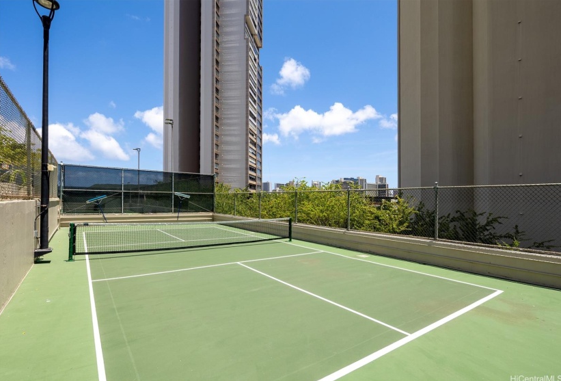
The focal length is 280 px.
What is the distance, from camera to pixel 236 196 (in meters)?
18.1

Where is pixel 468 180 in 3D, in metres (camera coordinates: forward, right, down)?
(14.44, 9.60, -0.49)

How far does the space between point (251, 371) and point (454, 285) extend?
5.16 metres

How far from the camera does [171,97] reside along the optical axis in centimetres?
6865

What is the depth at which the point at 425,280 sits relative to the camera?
6545 millimetres

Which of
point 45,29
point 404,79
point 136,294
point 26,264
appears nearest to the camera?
point 136,294

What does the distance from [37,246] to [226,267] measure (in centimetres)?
569

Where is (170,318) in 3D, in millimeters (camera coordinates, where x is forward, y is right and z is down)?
(4337, -1690, 1962)

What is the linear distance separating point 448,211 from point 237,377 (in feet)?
47.1

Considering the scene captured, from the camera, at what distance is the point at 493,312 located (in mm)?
4674

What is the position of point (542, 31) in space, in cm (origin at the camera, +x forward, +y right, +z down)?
(1095, 1016, -614)

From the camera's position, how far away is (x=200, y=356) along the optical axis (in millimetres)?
3296

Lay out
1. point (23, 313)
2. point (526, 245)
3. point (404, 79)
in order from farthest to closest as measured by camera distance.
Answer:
point (404, 79) → point (526, 245) → point (23, 313)

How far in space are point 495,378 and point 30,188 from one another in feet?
33.2

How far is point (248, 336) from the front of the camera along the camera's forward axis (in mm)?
3787

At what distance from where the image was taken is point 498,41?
1226 cm

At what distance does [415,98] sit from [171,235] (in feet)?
49.0

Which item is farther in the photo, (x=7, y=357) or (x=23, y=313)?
(x=23, y=313)

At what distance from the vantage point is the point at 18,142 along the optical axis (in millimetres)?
6364

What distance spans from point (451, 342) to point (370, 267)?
4.00m

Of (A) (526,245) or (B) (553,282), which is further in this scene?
(A) (526,245)

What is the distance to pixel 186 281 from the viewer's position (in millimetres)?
6263

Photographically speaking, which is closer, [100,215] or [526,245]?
[526,245]
